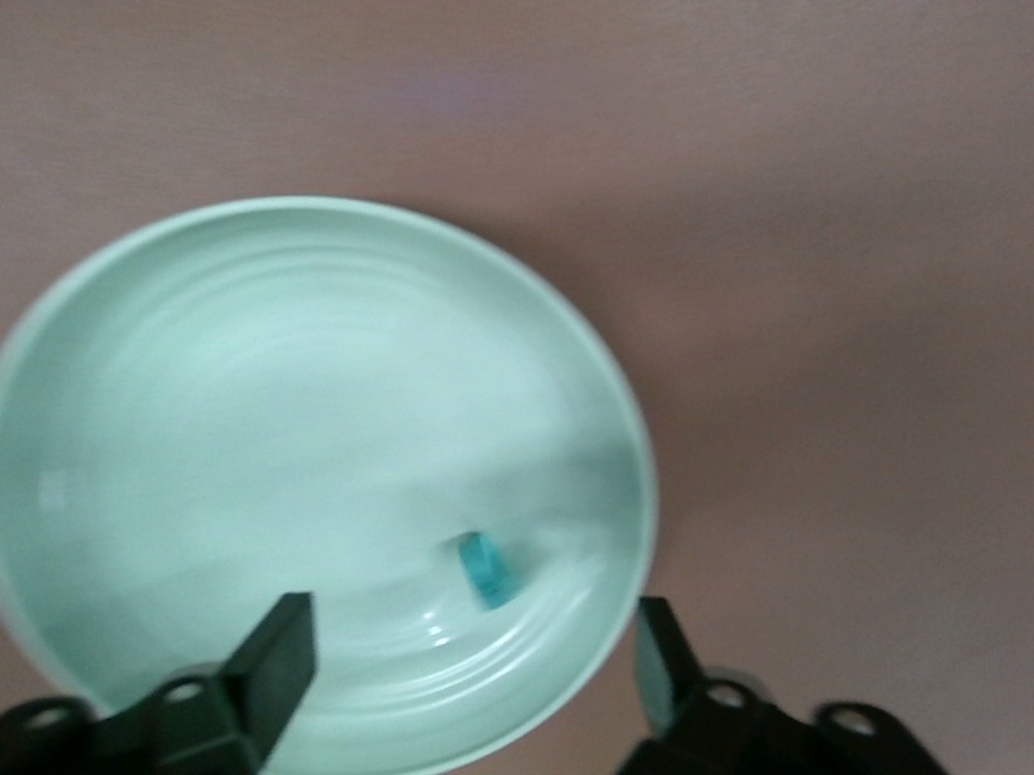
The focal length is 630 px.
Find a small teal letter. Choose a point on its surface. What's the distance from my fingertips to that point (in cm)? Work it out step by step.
Where the fingertips would meet: at (479, 617), depth ≈ 16.4 cm
Small teal letter: at (483, 570), depth ≈ 21.3 cm
Ahead = object depth − fingertip depth = 21.3 − 16.4 = 4.9 cm
Right of the fingertips ≈ -0.2 cm
Down from the fingertips ≈ 0.2 cm
Total distance = √(ahead² + right² + down²) = √(4.9² + (-0.2)² + 0.2²) = 4.9 cm
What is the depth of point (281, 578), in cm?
21.6
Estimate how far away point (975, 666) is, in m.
0.258
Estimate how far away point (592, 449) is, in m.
0.202
